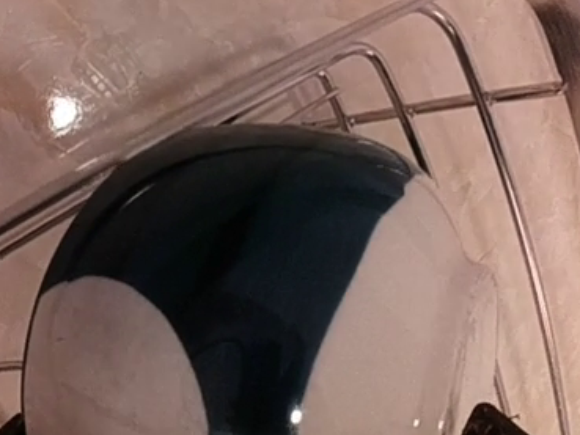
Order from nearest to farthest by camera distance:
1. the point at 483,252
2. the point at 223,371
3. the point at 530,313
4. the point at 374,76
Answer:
the point at 223,371, the point at 374,76, the point at 483,252, the point at 530,313

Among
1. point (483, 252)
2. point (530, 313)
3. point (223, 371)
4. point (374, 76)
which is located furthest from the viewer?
point (530, 313)

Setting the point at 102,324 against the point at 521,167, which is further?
the point at 521,167

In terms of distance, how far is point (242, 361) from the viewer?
0.071m

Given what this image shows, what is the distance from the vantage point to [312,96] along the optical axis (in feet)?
0.656

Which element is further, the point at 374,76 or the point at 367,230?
the point at 374,76

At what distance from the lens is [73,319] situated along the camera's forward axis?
78mm

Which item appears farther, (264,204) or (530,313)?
(530,313)

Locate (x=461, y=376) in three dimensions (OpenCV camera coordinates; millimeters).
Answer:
(28, 26, 86)

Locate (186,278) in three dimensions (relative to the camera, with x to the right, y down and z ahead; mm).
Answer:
(-14, 8, 75)

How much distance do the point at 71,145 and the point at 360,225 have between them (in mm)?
118

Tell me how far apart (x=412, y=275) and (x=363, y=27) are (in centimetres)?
14.9

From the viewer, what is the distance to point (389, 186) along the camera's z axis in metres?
0.087

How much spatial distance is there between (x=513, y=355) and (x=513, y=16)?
17.4 cm

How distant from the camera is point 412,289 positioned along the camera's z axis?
0.267ft

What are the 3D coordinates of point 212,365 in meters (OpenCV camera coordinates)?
(-0.010, 0.019, 0.071)

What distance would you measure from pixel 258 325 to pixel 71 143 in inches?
4.68

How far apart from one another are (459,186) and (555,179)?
7.4 cm

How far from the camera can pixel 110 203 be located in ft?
0.291

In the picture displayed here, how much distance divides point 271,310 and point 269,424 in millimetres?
15

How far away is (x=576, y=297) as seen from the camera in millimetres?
299

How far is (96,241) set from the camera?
0.084 m

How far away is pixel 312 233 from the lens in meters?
0.078
